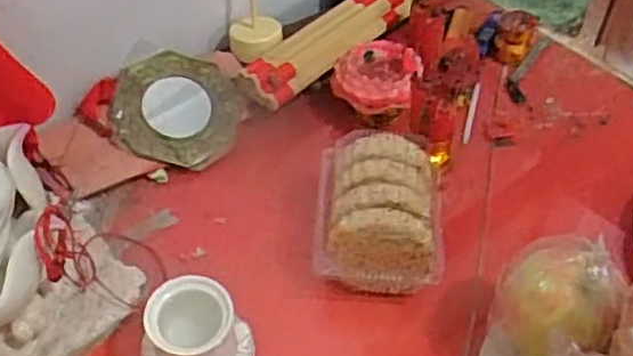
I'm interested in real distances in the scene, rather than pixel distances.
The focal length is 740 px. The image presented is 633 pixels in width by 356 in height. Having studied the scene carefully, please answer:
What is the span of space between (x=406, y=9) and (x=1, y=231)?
0.482 metres

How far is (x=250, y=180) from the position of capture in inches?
28.49

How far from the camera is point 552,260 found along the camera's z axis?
0.532 meters

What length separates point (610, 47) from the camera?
205.2 centimetres

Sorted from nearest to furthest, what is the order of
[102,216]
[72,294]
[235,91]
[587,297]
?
1. [587,297]
2. [72,294]
3. [102,216]
4. [235,91]

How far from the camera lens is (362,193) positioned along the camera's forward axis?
59.5cm

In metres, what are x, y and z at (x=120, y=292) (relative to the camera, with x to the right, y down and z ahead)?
(-0.166, 0.097, 0.614)

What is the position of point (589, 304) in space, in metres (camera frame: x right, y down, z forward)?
(0.186, 0.086, 0.515)

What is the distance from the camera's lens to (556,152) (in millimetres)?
729

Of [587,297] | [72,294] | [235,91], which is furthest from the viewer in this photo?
[235,91]

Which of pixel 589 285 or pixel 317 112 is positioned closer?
pixel 589 285

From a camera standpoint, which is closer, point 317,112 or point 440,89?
point 440,89

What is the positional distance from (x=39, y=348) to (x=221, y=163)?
0.247m

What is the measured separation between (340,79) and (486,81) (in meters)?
0.164

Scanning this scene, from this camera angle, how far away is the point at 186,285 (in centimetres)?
54.4

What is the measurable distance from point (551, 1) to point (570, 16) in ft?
0.231

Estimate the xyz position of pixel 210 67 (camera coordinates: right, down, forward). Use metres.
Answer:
(-0.110, -0.114, 0.757)

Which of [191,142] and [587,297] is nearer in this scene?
[587,297]

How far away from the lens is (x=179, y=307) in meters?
0.544

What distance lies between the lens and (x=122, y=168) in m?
0.691

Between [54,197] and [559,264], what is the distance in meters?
0.437

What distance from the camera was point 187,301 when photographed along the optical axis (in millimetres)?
545

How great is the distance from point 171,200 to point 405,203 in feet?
0.758
